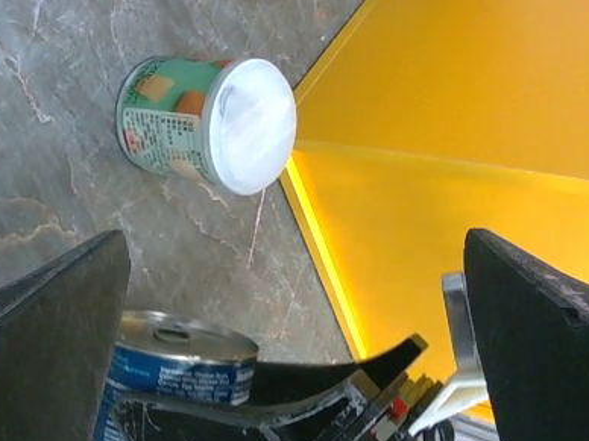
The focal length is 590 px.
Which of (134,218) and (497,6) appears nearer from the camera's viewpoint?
(134,218)

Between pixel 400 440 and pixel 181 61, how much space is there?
0.664ft

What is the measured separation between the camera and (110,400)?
275 mm

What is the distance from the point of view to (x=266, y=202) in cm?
43.7

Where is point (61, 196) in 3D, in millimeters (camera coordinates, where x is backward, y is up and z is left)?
(-288, 12, 113)

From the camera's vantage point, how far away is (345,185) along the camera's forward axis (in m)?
0.421

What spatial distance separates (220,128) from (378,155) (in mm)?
132

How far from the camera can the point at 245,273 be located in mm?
432

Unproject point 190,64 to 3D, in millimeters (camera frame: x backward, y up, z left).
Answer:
(-290, 78, 52)

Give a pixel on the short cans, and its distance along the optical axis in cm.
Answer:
(210, 125), 26.8 cm

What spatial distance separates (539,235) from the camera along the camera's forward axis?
360 millimetres

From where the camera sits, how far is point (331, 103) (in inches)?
16.29

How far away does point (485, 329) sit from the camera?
13.3 cm

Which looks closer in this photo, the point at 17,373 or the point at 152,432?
the point at 17,373

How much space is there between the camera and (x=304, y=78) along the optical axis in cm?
44.2

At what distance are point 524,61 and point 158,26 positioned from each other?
238mm

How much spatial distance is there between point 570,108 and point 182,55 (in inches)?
9.05

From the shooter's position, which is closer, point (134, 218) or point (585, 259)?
point (134, 218)
